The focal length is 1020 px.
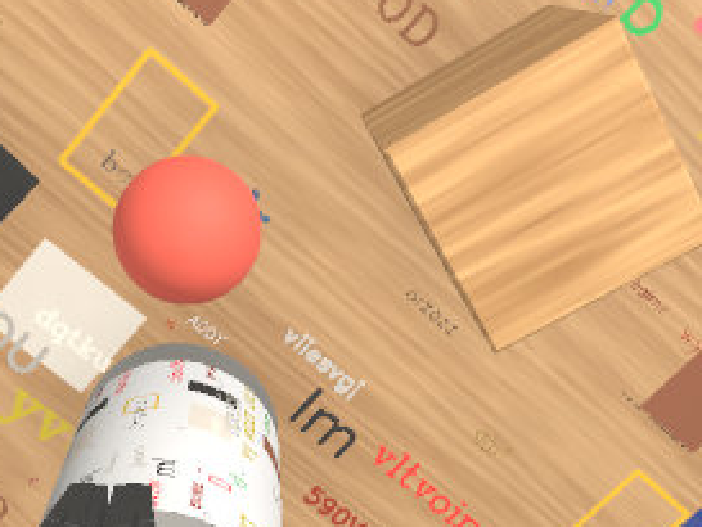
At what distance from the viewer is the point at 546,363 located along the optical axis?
337 mm

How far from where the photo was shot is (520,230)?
258 mm

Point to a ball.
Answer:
(186, 230)

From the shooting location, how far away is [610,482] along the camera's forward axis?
351mm

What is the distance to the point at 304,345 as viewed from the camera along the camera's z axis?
328mm

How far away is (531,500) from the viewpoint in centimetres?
35.1

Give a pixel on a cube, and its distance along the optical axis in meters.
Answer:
(541, 170), 0.254 meters

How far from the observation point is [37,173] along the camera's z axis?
0.305 meters

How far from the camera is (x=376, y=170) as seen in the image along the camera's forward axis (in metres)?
0.314
